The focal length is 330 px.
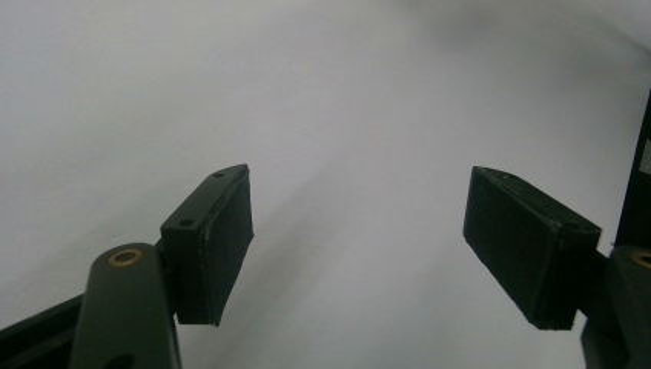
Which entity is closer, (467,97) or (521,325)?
(521,325)

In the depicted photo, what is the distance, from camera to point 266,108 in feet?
0.590

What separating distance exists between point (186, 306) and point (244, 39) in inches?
6.77

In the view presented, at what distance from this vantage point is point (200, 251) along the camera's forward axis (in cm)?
6.9

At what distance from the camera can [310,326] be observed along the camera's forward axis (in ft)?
0.438

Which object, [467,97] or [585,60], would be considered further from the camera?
[585,60]

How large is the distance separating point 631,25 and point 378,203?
38.7 cm

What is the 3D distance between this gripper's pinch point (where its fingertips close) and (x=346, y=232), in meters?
0.048

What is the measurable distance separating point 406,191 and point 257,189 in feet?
0.256

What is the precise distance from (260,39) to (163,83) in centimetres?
6.6

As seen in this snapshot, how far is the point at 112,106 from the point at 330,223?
0.385 ft

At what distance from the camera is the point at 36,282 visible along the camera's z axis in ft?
0.382

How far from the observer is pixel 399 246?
16.1cm

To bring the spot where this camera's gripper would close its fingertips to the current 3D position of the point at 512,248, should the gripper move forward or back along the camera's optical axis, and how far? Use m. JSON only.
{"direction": "back", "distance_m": 0.031}

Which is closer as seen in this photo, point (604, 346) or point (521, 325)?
point (604, 346)

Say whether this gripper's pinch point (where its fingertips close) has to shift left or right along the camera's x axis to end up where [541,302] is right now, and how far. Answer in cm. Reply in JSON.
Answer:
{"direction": "right", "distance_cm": 3.7}

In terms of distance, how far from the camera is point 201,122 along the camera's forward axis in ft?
0.542

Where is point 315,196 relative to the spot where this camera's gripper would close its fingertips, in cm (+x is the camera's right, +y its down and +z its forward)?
(-1.5, -0.1, 5.0)

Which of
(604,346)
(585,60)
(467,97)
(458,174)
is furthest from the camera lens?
(585,60)

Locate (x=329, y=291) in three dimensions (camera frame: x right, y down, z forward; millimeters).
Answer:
(2, 46, 142)

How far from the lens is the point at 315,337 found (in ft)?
0.433

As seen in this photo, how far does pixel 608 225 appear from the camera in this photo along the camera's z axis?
205mm

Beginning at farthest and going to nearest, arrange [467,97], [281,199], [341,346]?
[467,97] > [281,199] > [341,346]

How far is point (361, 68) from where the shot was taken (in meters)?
0.214

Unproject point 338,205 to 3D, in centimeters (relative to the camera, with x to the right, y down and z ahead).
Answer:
(0.7, 1.1, 16.3)

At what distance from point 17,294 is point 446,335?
6.50 inches

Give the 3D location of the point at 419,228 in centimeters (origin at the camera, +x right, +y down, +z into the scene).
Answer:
(4.9, 2.3, 16.9)
